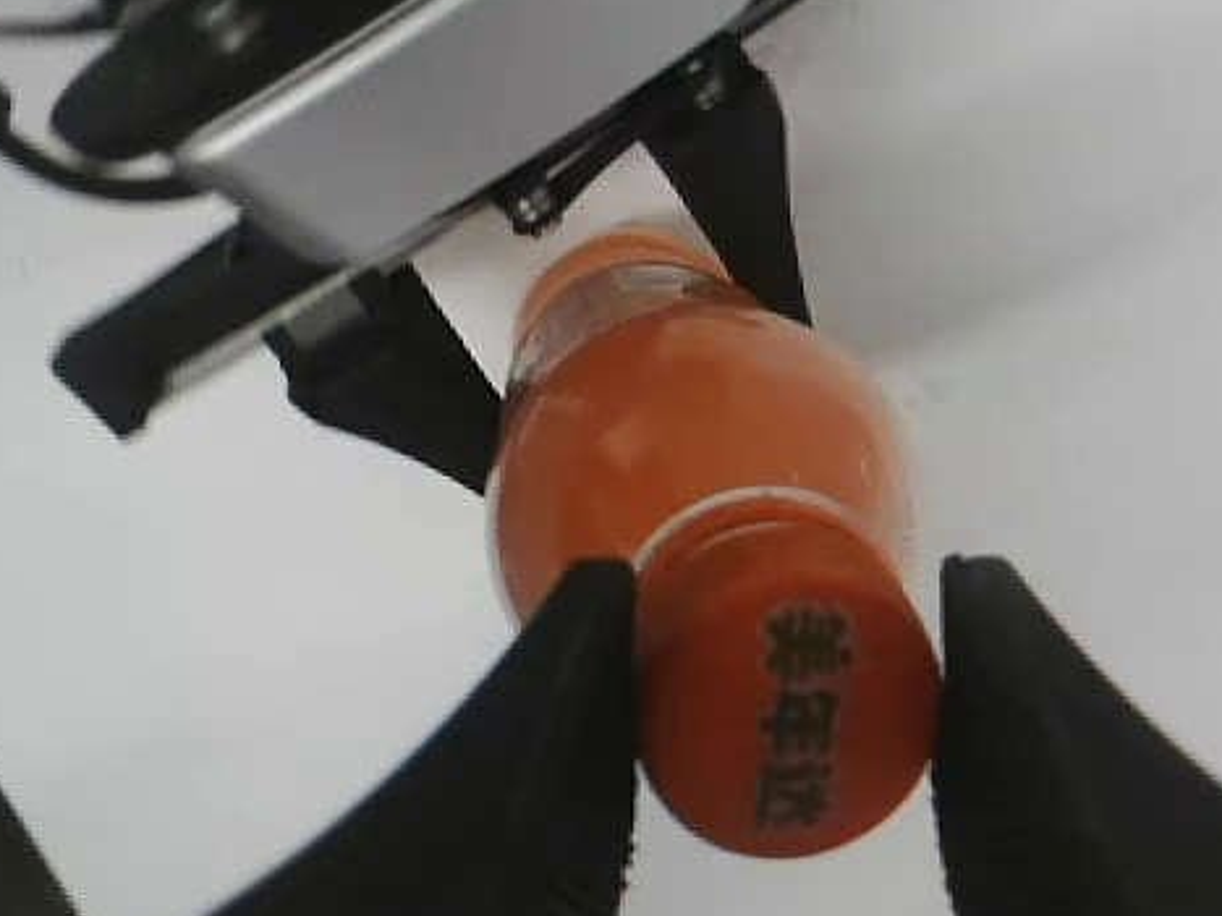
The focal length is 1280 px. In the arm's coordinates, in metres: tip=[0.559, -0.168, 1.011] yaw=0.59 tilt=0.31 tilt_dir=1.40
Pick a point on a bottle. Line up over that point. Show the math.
Bottle: at (689, 438)
Spot straight below the gripper: (791, 667)
Error right in the image ≈ -0.005 m
Error up in the image ≈ 0.016 m
Image right, in the arm's axes = (cos(yaw), sin(yaw)) = (cos(0.59), sin(0.59)) = (0.831, 0.556)
Image up, in the arm's axes = (-sin(yaw), cos(yaw)) = (-0.556, 0.831)
Move = error right × image right + error up × image up = -0.005 × (0.831, 0.556) + 0.016 × (-0.556, 0.831) = (-0.013, 0.011) m
New position = tip + move = (0.559, -0.168) + (-0.013, 0.011) = (0.546, -0.157) m
Length of the move = √((-0.013)² + 0.011²) = 0.017 m
Lined up before the move (within 0.02 m)? 0.017 < 0.02, so yes
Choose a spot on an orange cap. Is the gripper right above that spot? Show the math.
Orange cap: at (783, 666)
Spot straight below the gripper: (791, 667)
Error right in the image ≈ -0.003 m
Error up in the image ≈ 0.006 m
Image right, in the arm's axes = (cos(yaw), sin(yaw)) = (cos(0.59), sin(0.59)) = (0.831, 0.556)
Image up, in the arm's axes = (-sin(yaw), cos(yaw)) = (-0.556, 0.831)
Move = error right × image right + error up × image up = -0.003 × (0.831, 0.556) + 0.006 × (-0.556, 0.831) = (-0.006, 0.003) m
New position = tip + move = (0.559, -0.168) + (-0.006, 0.003) = (0.553, -0.165) m
Length of the move = √((-0.006)² + 0.003²) = 0.007 m
Lined up (within 0.02 m)? 0.007 < 0.02, so yes
